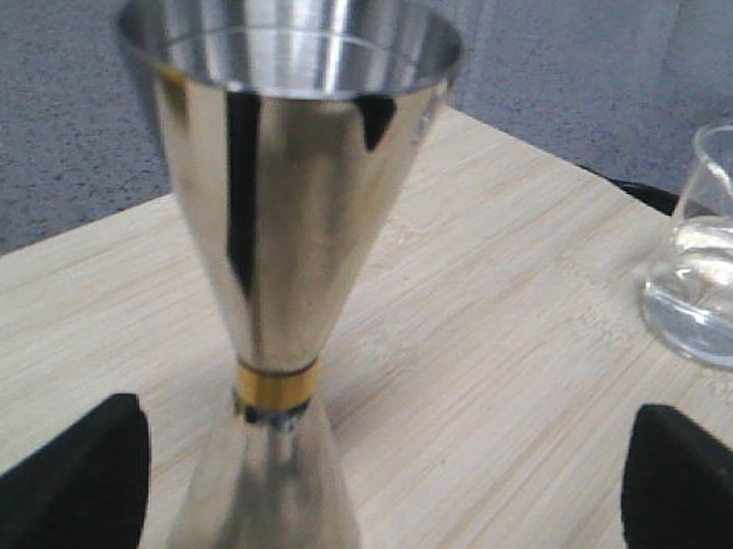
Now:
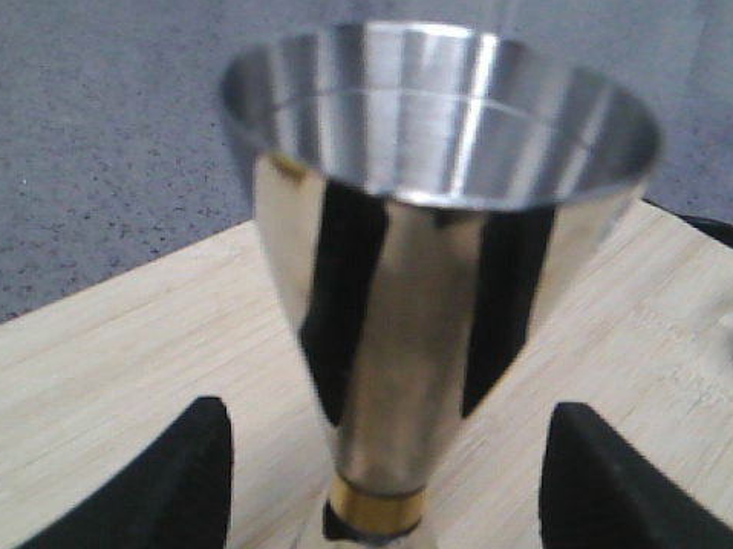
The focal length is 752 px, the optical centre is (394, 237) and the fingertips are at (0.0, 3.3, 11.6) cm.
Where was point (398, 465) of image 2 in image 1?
[285, 343]
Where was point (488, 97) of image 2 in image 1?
[347, 33]
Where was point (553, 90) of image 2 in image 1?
[386, 21]
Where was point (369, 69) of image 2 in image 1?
[248, 11]
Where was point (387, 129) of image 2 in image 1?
[266, 62]
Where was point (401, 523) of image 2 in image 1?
[294, 400]
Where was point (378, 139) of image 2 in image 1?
[259, 71]
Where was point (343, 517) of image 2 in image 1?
[245, 398]
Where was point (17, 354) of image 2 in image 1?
out of view
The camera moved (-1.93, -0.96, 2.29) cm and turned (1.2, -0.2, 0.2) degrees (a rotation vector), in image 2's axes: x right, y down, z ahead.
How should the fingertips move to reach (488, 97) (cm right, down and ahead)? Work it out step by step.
Same point in image 1: (347, 33)
Lens distortion: small
Without the rotation = (347, 33) rotated by (-1.2, 0.2, -0.2) degrees = (349, 50)
Disparity in x = 349 - 488 = -139 px
Pixels from centre = 349 - 394 = -45 px
Depth = (focal length * move right - pixels from centre * move ahead) / disparity = (752 * (-1.93) - (-45) * 2.29) / (-139) = (-1451.36 - (-103.05)) / (-139) = -1348.31 / (-139) = 9.7 cm
Right of the camera = (x - centre x) * depth / focal length = (488 - 394) * 9.7 / 752 = 1.2 cm
Down from the camera = (y - centre y) * depth / focal length = (97 - 237) * 9.7 / 752 = -1.8 cm
From the fingertips = (right, down, depth) - fingertips = (1.2, -1.8, 9.7) - (0.0, 3.3, 11.6) = (1.2, -5.1, -1.9) cm
Between the fingers? no
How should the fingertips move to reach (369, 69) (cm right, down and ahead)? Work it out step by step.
Same point in image 1: (248, 11)
Lens distortion: small
Without the rotation = (248, 11) rotated by (-1.2, 0.2, -0.2) degrees = (251, 29)
Disparity in x = 251 - 369 = -118 px
Pixels from centre = 251 - 394 = -143 px
Depth = (focal length * move right - pixels from centre * move ahead) / disparity = (752 * (-1.93) - (-143) * 2.29) / (-118) = (-1451.36 - (-327.47)) / (-118) = -1123.89 / (-118) = 9.5 cm
Right of the camera = (x - centre x) * depth / focal length = (369 - 394) * 9.5 / 752 = -0.3 cm
Down from the camera = (y - centre y) * depth / focal length = (69 - 237) * 9.5 / 752 = -2.1 cm
From the fingertips = (right, down, depth) - fingertips = (-0.3, -2.1, 9.5) - (0.0, 3.3, 11.6) = (-0.3, -5.4, -2.1) cm
Between the fingers? no
